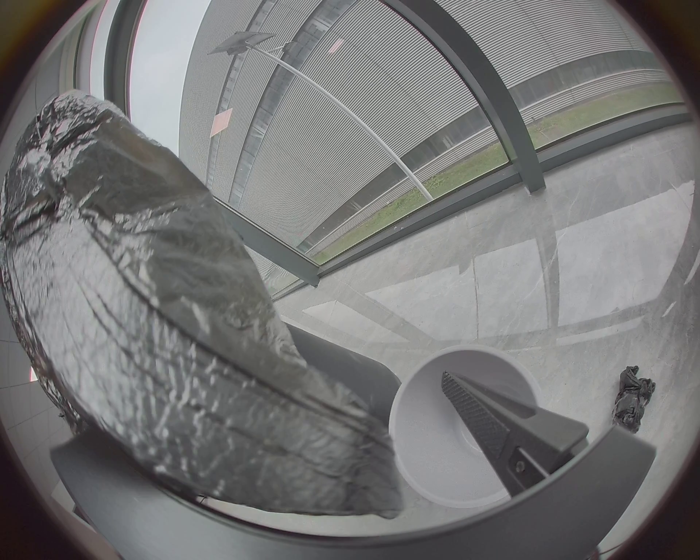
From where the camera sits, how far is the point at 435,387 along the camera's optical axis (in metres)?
0.309

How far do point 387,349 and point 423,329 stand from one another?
0.528 feet

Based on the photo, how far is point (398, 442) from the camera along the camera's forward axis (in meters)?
0.240

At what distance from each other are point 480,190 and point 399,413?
80.2cm

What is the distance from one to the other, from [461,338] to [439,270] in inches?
11.02

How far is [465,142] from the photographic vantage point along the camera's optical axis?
0.533m

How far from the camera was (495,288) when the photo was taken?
1.493 feet

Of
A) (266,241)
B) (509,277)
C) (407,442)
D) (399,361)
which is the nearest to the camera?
(407,442)

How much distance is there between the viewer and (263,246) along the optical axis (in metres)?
1.305

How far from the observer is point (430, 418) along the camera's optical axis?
0.306m

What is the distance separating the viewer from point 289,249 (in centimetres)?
142.0

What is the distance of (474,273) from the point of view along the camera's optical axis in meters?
0.535

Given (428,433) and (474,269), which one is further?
(474,269)

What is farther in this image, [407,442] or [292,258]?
[292,258]

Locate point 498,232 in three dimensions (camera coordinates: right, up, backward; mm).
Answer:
(501, 166, -520)

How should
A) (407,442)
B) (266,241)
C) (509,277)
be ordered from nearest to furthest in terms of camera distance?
(407,442)
(509,277)
(266,241)

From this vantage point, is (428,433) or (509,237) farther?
(509,237)

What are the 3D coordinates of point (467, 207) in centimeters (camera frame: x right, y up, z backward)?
(49.9, 31.3, -68.3)

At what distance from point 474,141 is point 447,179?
19.7cm

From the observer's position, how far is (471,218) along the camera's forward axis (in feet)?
2.112

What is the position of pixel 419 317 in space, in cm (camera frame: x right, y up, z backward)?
(24.2, -12.5, -62.7)

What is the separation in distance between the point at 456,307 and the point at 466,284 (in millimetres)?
80

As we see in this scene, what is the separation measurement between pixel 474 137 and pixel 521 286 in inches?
21.74
